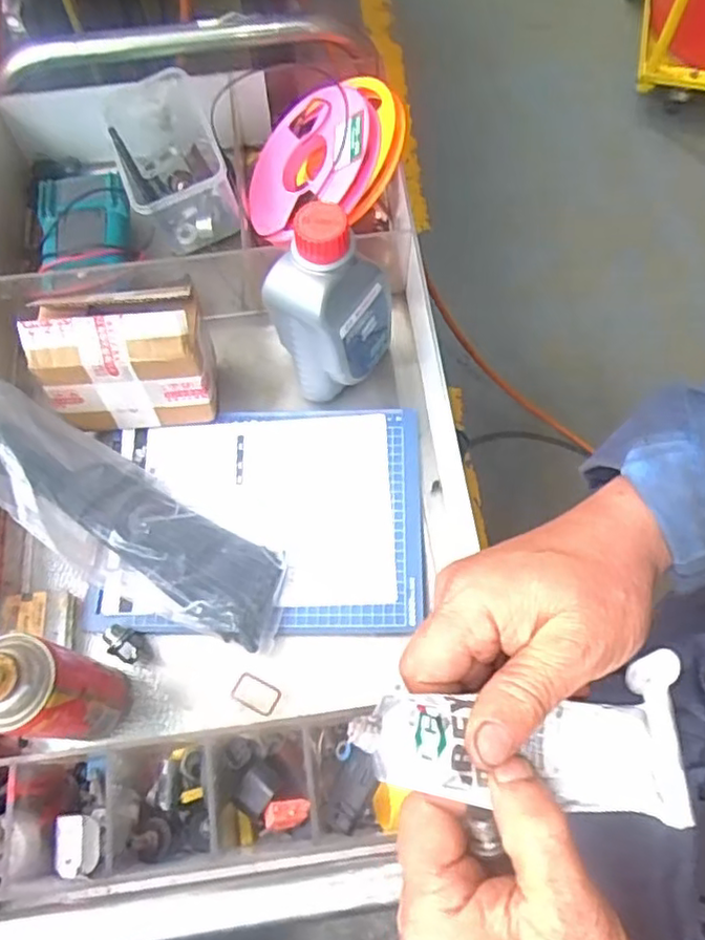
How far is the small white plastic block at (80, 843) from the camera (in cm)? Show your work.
Edge pixels: (77, 814), (77, 878)
Actual size: about 4.4 cm
Apparent size = 878 - 814 = 64 px
Focal length: about 680 px
Distance = focal length * actual size / apparent size = 680 * 4.4 / 64 = 46.8 cm
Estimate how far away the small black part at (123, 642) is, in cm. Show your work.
Edge pixels: (101, 636), (142, 651)
Actual size: about 3.8 cm
Apparent size = sqrt((142 - 101)^2 + (651 - 636)^2) = 44 px
Distance = focal length * actual size / apparent size = 680 * 3.8 / 44 = 58.7 cm
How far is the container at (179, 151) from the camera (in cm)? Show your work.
Edge pixels: (140, 81), (206, 249)
Actual size: about 19.9 cm
Apparent size = sqrt((206 - 140)^2 + (249 - 81)^2) = 180 px
Distance = focal length * actual size / apparent size = 680 * 19.9 / 180 = 75.2 cm
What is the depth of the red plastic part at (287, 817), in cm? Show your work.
Edge pixels: (263, 814), (310, 814)
Actual size: about 3.5 cm
Apparent size = 310 - 263 = 47 px
Distance = focal length * actual size / apparent size = 680 * 3.5 / 47 = 50.6 cm
